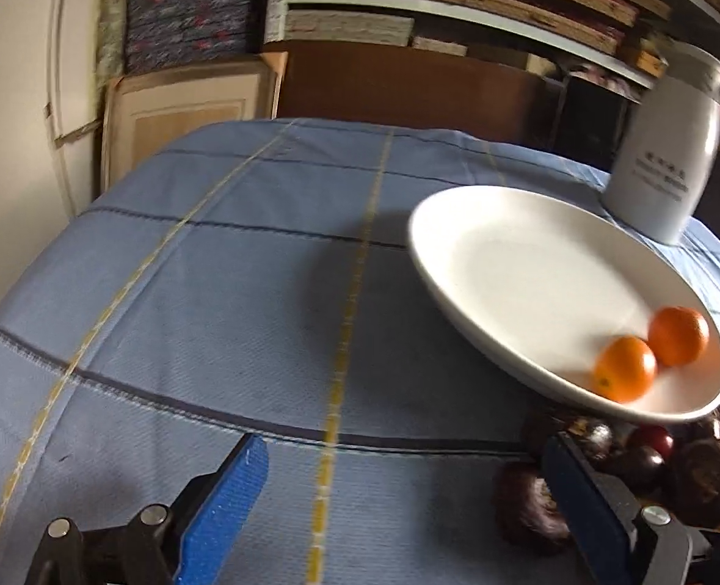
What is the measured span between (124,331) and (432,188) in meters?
0.32

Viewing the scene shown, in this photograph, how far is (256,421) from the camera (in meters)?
0.16

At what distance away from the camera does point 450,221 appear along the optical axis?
28.1cm

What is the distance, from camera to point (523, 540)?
0.349ft

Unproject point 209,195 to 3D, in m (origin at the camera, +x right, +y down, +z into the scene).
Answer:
(-0.146, -0.096, 0.334)

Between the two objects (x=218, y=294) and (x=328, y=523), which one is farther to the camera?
(x=218, y=294)

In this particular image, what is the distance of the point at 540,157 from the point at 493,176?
200 mm

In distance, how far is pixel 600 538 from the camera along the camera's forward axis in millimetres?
60

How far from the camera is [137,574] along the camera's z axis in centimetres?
4.7

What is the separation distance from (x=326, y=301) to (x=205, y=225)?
0.14m

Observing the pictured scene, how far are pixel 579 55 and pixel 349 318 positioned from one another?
4.197 feet

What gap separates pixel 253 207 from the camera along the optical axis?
0.32m

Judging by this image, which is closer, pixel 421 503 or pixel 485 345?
pixel 421 503

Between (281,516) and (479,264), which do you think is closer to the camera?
(281,516)

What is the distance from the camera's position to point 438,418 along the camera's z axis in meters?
0.17

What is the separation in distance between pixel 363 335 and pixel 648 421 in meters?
0.15

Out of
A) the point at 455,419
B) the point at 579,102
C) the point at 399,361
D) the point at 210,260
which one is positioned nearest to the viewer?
the point at 455,419

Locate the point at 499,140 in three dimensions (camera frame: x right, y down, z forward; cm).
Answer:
(43.5, -51.0, 109.7)

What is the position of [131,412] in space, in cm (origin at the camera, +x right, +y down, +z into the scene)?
(-11.4, 5.4, 15.3)

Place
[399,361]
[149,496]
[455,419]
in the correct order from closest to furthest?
1. [149,496]
2. [455,419]
3. [399,361]

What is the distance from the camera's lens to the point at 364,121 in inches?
43.30

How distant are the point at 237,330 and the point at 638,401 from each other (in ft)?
0.77

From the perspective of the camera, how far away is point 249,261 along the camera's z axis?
0.26 meters
